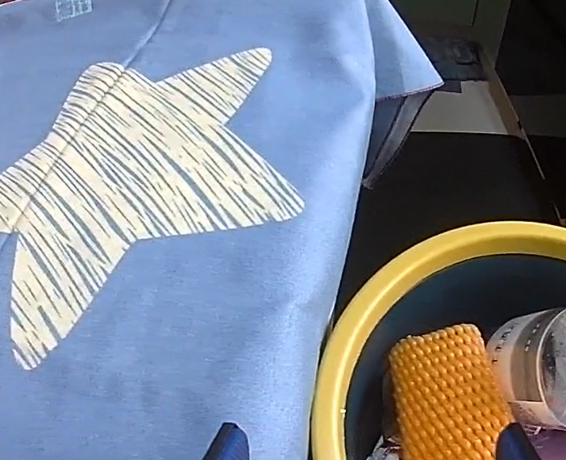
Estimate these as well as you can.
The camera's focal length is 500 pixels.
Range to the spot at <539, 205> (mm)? 1087 mm
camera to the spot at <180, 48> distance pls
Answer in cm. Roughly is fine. 33 cm
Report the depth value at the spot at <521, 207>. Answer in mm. 1090 mm
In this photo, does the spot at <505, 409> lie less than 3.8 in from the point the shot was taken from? No
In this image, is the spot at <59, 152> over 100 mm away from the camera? Yes
